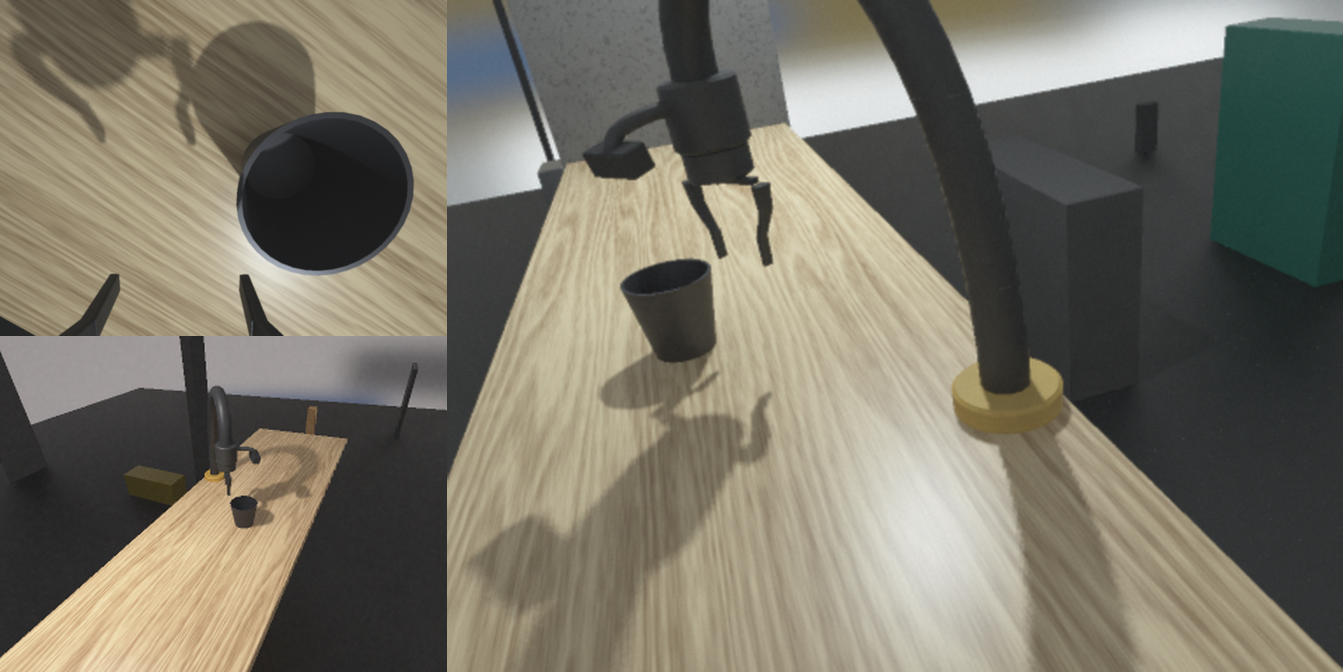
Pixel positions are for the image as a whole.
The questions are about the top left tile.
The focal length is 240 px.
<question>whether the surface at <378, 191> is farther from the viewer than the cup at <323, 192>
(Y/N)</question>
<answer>N</answer>
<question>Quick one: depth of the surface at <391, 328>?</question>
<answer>25.5 cm</answer>
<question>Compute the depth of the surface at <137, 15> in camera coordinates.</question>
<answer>17.6 cm</answer>
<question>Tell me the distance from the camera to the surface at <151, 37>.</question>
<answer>18.0 cm</answer>
